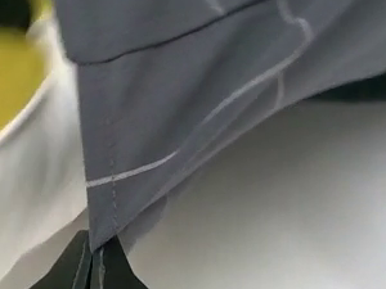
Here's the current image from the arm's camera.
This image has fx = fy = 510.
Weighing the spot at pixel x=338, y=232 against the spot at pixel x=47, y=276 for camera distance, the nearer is the spot at pixel x=47, y=276.
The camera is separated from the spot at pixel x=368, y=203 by 226 millimetres.
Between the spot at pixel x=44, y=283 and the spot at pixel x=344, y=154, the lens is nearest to the spot at pixel x=44, y=283.
